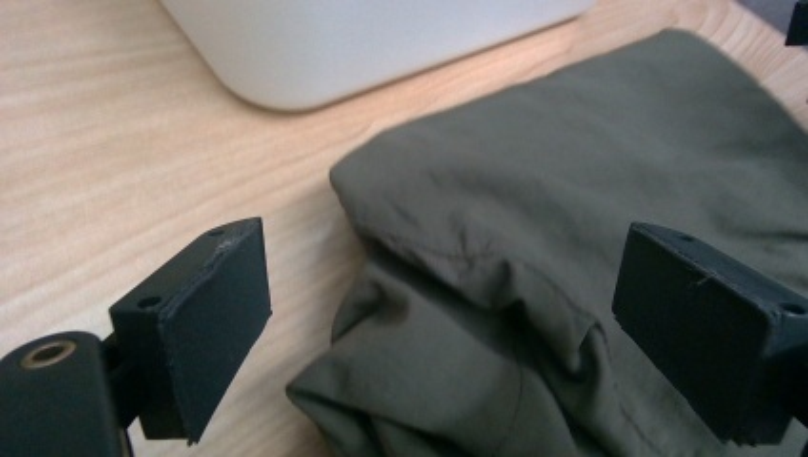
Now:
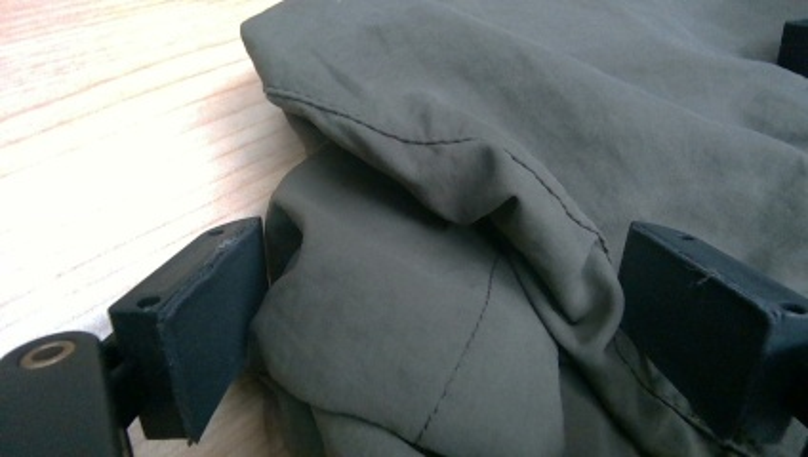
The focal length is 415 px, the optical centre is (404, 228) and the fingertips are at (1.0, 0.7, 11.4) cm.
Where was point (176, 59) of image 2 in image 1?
[264, 175]
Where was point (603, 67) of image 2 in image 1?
[591, 179]
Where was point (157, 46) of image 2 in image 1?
[249, 164]
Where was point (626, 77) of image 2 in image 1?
[609, 186]
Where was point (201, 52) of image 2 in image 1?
[282, 168]
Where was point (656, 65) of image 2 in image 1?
[631, 176]
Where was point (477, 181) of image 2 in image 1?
[499, 287]
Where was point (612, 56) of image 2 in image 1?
[598, 169]
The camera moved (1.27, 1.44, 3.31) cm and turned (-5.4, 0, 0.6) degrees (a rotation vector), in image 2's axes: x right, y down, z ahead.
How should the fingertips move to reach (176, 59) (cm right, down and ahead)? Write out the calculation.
In image 1: (264, 175)
Lens distortion: small
Without the rotation = (264, 175) rotated by (5.4, 0, -0.6) degrees = (261, 136)
Shift in x = 261 - 176 = 85 px
Pixels from centre = 261 - 404 = -143 px
Depth = (focal length * move right - pixels from centre * move ahead) / shift = (415 * 1.27 - (-143) * 3.31) / 85 = (527.05 - (-473.33)) / 85 = 1000.38 / 85 = 11.8 cm
Right of the camera ~ -6.6 cm
Down from the camera ~ -4.9 cm
Offset = (right, down, depth) - fingertips = (-6.6, -4.9, 11.8) - (1.0, 0.7, 11.4) = (-7.6, -5.6, 0.4) cm
Is that point where the fingertips would close? no
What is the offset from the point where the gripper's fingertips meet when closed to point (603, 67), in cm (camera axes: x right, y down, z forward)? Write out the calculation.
In image 1: (591, 179)
Lens distortion: small
Without the rotation = (591, 179) rotated by (5.4, 0, -0.6) degrees = (593, 137)
Shift in y = 137 - 67 = 70 px
Pixels from centre = 137 - 228 = -91 px
Depth = (focal length * move down - pixels from centre * move ahead) / shift = (415 * 1.44 - (-91) * 3.31) / 70 = (597.6 - (-301.21)) / 70 = 898.81 / 70 = 12.8 cm
Right of the camera = (x - centre x) * depth / focal length = (603 - 404) * 12.8 / 415 = 6.1 cm
Down from the camera = (y - centre y) * depth / focal length = (67 - 228) * 12.8 / 415 = -5.0 cm
Offset = (right, down, depth) - fingertips = (6.1, -5.0, 12.8) - (1.0, 0.7, 11.4) = (5.1, -5.7, 1.4) cm
Is that point where the fingertips would close? no
